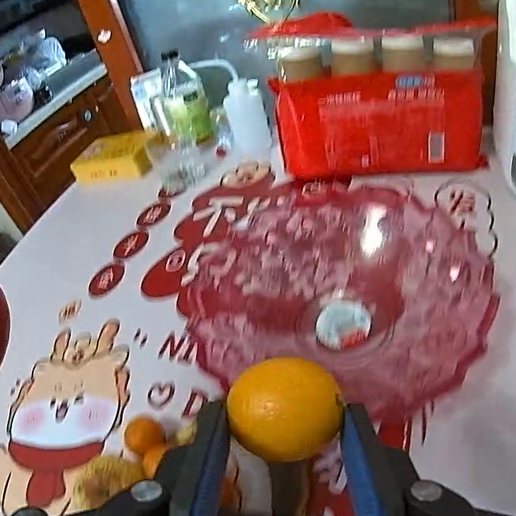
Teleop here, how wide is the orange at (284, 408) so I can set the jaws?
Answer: ~1.3 inches
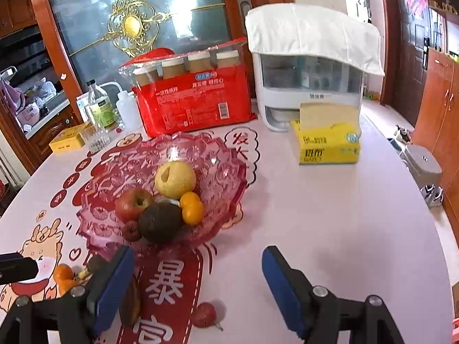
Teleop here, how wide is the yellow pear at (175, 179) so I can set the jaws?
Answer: ~2.7 inches
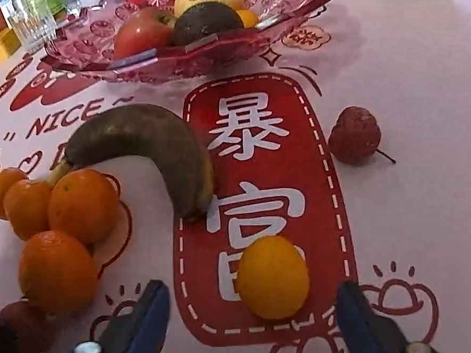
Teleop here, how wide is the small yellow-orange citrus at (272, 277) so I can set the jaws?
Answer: ~1.3 inches
